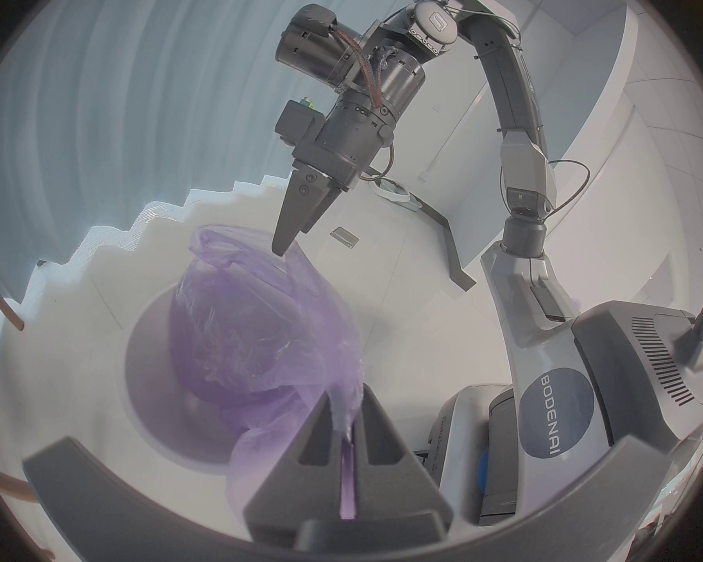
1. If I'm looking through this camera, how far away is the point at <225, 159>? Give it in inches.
23.9 inches
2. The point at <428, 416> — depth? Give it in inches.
19.5 inches
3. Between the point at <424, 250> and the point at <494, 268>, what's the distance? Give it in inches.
38.2 inches
